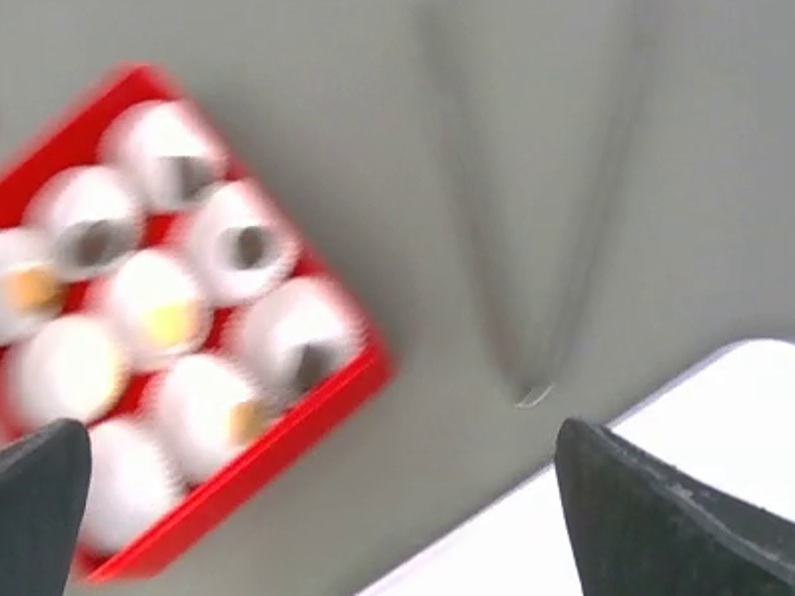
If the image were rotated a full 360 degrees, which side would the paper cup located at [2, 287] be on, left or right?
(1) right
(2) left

2

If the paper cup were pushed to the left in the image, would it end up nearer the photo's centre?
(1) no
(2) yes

1

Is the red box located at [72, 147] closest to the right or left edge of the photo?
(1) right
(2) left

2

